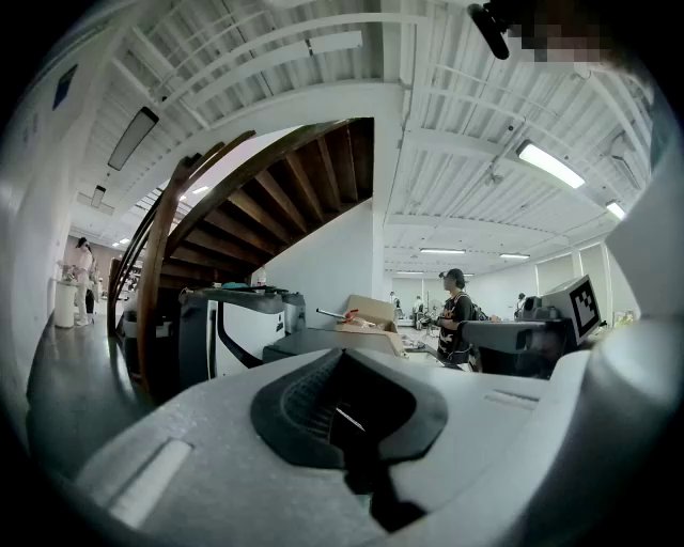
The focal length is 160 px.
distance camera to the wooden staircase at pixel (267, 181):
1.21 metres
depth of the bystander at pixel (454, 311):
1.17 metres
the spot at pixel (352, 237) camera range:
2.24 metres
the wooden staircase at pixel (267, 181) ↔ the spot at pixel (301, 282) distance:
1.36 metres
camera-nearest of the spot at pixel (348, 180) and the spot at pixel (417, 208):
the spot at pixel (348, 180)
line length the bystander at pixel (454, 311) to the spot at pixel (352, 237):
1.56 metres
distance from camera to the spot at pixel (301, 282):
2.18 metres
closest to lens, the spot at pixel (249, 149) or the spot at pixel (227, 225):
the spot at pixel (249, 149)
